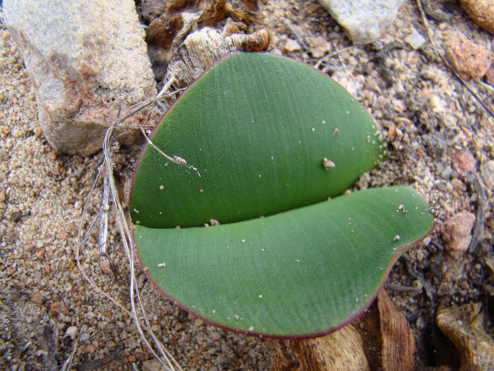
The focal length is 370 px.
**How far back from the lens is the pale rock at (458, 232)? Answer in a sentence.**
That's 79 millimeters.

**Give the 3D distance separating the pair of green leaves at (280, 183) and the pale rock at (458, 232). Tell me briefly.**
About 40 millimeters.

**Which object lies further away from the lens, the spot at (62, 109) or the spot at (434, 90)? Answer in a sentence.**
It's the spot at (434, 90).

